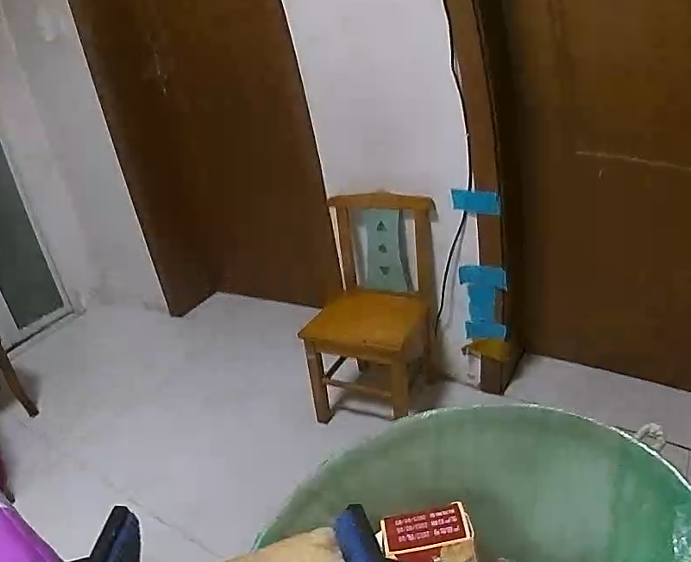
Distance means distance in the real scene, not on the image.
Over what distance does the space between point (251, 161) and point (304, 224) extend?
276 millimetres

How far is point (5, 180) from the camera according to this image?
6.456 feet

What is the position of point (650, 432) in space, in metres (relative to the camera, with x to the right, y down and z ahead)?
(0.170, 0.070, 0.246)

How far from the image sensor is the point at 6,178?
6.453 ft

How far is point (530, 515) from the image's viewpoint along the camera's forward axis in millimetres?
288

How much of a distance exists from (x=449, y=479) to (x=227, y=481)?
1.029 meters

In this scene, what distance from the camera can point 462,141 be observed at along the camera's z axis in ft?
3.719

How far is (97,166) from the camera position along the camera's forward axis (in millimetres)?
1917

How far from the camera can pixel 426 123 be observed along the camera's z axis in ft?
3.815

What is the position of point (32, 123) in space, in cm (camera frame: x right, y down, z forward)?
(-133.0, -76.6, 199.7)

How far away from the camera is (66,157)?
6.595 feet

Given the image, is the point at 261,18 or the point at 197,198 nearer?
the point at 261,18

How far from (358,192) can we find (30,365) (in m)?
1.534

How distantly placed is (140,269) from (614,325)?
69.04 inches

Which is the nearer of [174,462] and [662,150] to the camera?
[662,150]

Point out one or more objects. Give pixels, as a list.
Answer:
- green-lined bin (687,546)

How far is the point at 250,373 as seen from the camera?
1.600 meters

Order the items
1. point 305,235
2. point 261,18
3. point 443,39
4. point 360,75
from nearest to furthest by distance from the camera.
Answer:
point 443,39
point 360,75
point 261,18
point 305,235
